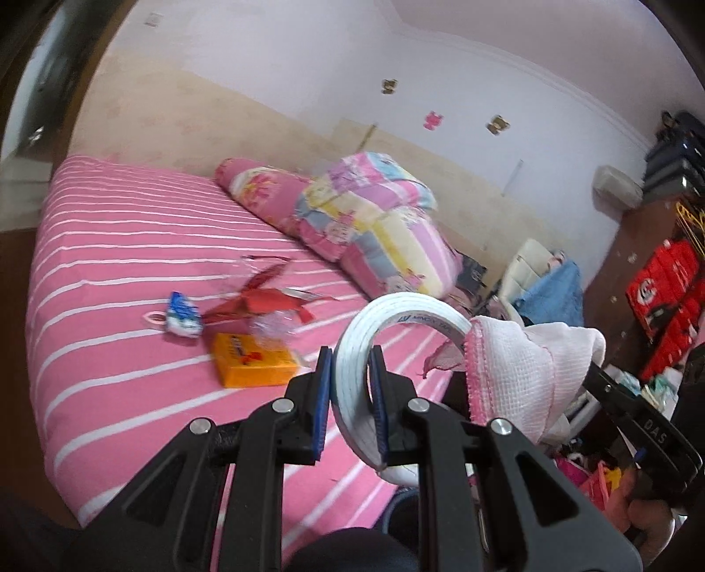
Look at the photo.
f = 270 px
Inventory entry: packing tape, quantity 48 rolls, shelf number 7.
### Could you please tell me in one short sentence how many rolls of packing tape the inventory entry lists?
The entry lists 48 rolls of packing tape.

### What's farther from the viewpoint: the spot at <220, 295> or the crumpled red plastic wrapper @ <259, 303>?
My answer is the spot at <220, 295>.

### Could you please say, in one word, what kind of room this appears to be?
Bedroom

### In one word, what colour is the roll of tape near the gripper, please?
White

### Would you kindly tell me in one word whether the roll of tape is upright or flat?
Upright

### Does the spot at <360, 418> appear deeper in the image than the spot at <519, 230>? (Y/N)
N

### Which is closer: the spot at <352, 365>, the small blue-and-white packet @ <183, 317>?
Looks like the spot at <352, 365>.

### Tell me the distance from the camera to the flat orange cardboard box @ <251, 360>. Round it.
About 34 cm from the camera.

